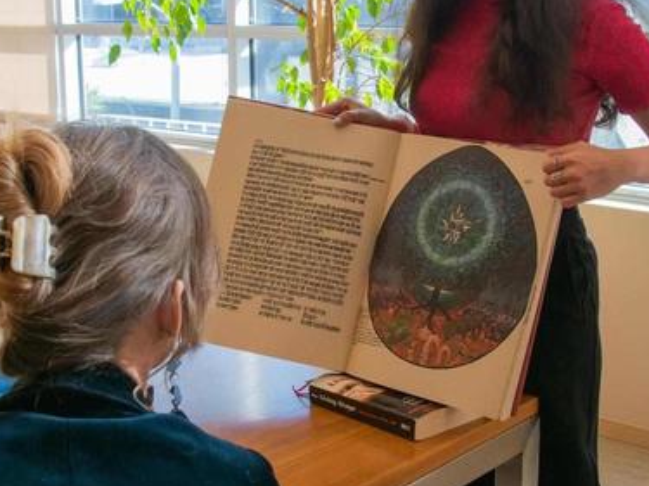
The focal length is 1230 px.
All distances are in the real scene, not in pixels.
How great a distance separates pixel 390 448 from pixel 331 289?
0.27 metres

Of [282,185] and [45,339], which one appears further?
[282,185]

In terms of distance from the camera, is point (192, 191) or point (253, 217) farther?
point (253, 217)

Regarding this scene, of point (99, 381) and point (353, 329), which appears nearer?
point (99, 381)

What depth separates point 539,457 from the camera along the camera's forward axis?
1706 millimetres

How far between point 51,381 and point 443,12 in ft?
3.40

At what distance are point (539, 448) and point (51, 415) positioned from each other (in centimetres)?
88

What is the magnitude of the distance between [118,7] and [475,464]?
420 centimetres

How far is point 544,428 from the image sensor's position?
1696mm

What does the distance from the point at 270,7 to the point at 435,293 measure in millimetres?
3338

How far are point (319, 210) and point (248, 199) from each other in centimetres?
10

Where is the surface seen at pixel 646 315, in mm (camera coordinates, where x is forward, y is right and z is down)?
(3568, 933, 211)

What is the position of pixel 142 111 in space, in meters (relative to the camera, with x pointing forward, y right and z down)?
(5.43, -0.81, -0.58)

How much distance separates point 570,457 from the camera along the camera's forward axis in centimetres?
171

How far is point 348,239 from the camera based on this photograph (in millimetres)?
1668

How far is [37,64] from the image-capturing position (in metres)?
5.74

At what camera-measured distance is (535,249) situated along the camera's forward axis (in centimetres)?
154

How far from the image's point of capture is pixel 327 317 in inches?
65.4

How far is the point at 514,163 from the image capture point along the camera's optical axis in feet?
5.15

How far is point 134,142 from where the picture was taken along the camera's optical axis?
1.08m

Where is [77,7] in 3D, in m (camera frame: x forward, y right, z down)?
(5.60, -1.13, -1.07)

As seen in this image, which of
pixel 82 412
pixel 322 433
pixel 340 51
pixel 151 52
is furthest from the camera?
pixel 151 52

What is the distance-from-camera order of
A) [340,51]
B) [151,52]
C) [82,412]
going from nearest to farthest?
[82,412] → [340,51] → [151,52]
